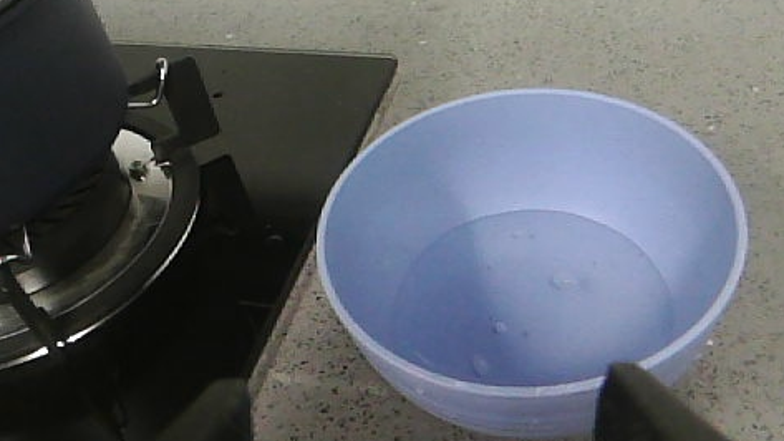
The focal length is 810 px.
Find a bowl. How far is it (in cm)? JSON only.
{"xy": [526, 239], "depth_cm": 34.9}
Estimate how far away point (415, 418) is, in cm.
31.5
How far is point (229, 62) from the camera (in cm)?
50.2
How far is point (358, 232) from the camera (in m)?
0.324
